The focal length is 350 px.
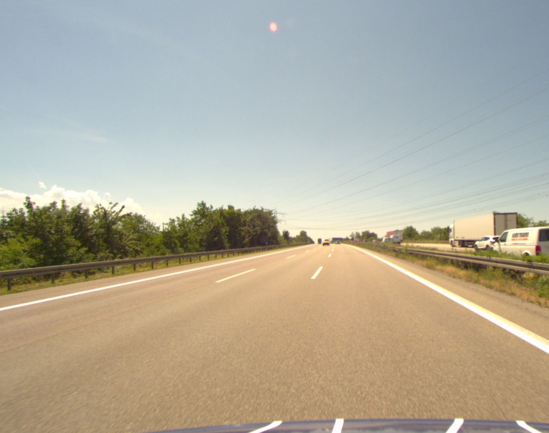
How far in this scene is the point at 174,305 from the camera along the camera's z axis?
10.1m

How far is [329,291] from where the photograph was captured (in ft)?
35.6

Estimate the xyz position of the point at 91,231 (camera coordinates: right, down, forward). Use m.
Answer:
(-11.17, 1.07, 25.04)

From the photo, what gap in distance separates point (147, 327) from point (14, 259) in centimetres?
1568

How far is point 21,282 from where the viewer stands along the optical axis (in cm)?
1794

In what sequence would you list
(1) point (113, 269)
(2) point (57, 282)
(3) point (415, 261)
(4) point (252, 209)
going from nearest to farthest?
(2) point (57, 282) < (3) point (415, 261) < (1) point (113, 269) < (4) point (252, 209)

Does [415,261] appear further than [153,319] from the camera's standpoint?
Yes

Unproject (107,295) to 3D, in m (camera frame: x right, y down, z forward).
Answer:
(-5.52, 2.76, 13.26)

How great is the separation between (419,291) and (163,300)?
7.63 metres

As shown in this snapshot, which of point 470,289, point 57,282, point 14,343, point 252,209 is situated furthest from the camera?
point 252,209

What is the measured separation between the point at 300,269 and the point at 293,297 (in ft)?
30.6

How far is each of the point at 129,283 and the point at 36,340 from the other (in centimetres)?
986

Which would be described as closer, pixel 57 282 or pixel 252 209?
pixel 57 282

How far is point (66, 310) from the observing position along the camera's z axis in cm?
1063

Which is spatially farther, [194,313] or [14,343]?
[194,313]

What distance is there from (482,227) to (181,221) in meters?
34.6

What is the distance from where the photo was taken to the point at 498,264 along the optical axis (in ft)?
34.8

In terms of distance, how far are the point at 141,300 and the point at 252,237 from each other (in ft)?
174

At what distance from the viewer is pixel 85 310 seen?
10.2 meters

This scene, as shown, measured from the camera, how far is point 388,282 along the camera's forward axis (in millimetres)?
11933

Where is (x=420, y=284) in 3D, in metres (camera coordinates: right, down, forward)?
(4.87, 2.26, 10.85)

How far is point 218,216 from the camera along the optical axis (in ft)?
164

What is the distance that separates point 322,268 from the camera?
19064mm
